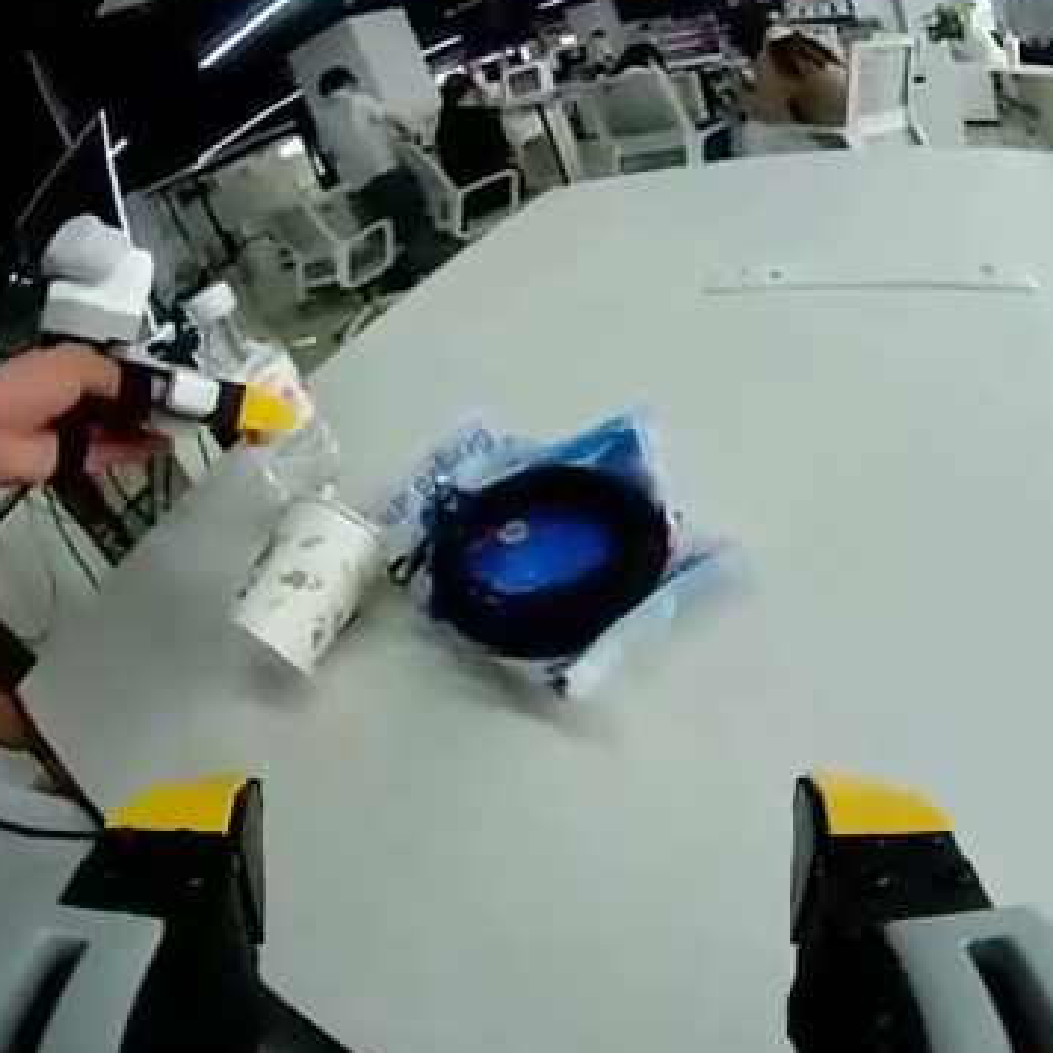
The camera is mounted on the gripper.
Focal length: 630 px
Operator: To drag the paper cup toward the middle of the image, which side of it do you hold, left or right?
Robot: right
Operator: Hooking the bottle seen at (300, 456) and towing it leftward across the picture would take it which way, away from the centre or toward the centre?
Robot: away from the centre
